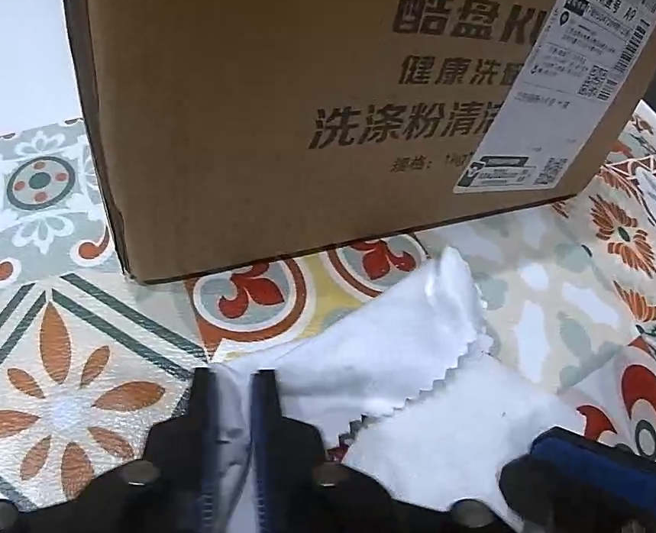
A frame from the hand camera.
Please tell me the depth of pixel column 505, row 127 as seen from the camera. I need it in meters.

around 0.148 meters

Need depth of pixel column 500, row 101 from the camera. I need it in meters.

around 0.137 meters

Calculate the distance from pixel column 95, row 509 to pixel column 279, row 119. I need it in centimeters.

around 9.2 centimeters

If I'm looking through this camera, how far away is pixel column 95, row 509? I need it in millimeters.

around 62 millimeters

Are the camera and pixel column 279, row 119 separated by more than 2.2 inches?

yes

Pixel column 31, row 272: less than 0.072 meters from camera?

no

